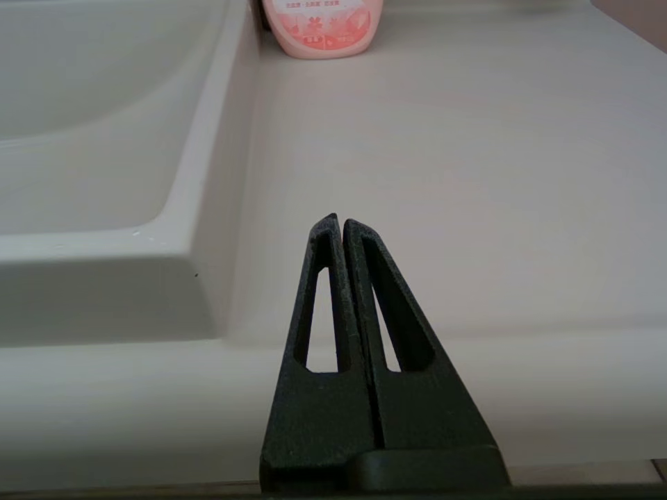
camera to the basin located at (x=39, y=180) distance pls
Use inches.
14.8

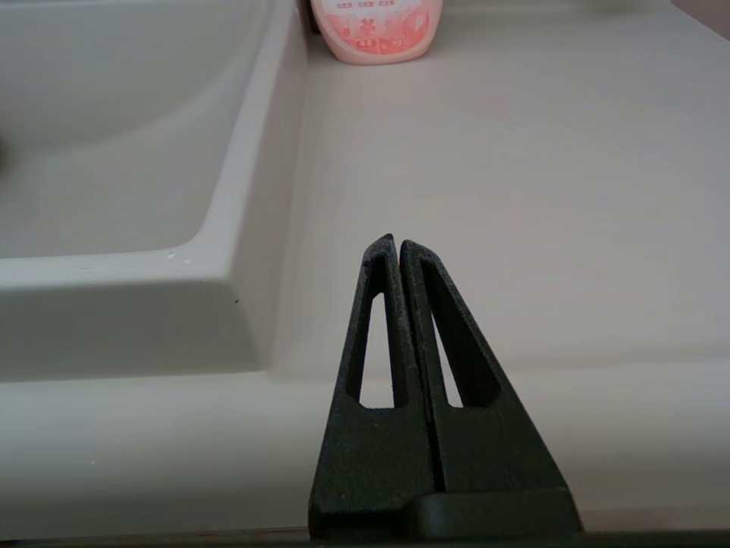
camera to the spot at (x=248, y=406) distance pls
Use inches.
7.5

